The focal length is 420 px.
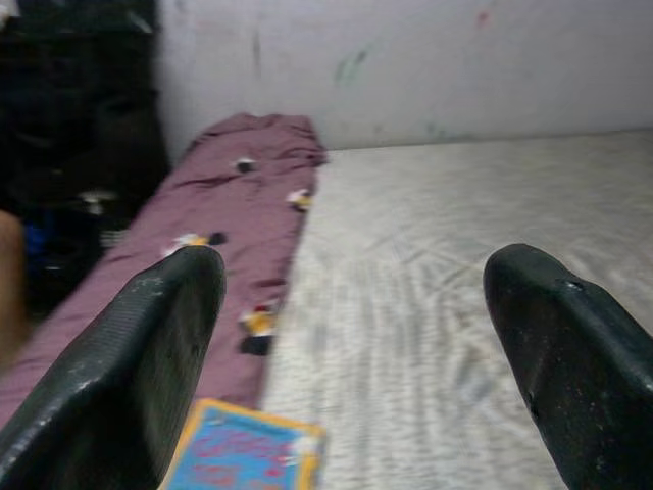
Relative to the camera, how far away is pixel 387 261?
0.821 m

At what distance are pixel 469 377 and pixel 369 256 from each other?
1.112 ft

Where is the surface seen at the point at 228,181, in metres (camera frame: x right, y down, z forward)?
(-0.285, -0.178, 1.178)

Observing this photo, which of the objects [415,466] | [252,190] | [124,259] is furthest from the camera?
[252,190]

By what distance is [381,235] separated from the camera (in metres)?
0.912

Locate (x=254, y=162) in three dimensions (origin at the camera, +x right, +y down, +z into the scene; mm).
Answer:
(-222, -244, 1248)

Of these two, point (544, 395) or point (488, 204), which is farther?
point (488, 204)

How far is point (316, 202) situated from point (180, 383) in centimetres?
101.7

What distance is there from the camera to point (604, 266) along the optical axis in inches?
29.47

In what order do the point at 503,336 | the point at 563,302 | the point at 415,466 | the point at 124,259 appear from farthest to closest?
the point at 124,259 → the point at 415,466 → the point at 503,336 → the point at 563,302

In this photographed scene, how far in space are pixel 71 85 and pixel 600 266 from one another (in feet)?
4.120

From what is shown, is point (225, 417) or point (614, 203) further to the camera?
point (614, 203)

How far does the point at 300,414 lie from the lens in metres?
0.531

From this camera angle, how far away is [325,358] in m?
0.611

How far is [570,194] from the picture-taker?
101.4 cm

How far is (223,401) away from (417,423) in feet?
0.804

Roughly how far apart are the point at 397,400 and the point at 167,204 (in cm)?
81.7

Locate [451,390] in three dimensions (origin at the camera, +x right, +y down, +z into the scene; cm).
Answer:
(16.0, 19.1, 54.2)

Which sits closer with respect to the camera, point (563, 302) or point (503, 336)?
point (563, 302)

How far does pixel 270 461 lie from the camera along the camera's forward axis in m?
0.465

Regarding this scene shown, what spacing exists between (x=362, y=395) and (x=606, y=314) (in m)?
0.517

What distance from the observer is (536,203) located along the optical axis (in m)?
0.984

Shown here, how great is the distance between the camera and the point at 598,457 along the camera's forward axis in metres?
0.063
